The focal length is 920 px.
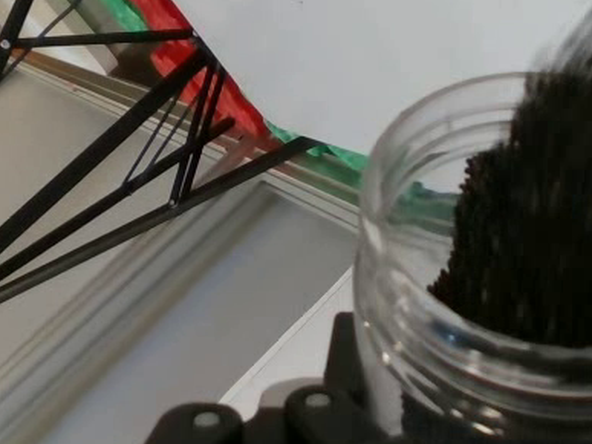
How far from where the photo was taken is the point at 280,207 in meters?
1.219

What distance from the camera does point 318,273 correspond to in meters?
1.060

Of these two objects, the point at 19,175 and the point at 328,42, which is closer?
the point at 328,42

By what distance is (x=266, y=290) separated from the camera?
1.095 meters

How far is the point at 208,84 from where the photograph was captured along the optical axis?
101.3 cm

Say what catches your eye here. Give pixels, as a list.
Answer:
- jar (556, 285)

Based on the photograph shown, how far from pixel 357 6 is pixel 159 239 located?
70.1cm

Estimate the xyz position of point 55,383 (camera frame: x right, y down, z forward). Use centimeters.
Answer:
(-28.9, 19.5, 113.9)

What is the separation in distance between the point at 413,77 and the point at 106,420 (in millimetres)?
661

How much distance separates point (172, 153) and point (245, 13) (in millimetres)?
470

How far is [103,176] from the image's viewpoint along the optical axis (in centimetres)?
162.6

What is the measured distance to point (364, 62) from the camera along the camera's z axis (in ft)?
2.007

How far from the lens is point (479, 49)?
481 millimetres

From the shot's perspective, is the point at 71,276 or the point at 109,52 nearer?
the point at 71,276

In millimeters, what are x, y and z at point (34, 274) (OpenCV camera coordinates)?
(-256, 51, 922)

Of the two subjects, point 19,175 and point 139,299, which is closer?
point 139,299

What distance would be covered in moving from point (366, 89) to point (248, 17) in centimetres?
13.6

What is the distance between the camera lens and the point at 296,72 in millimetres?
740
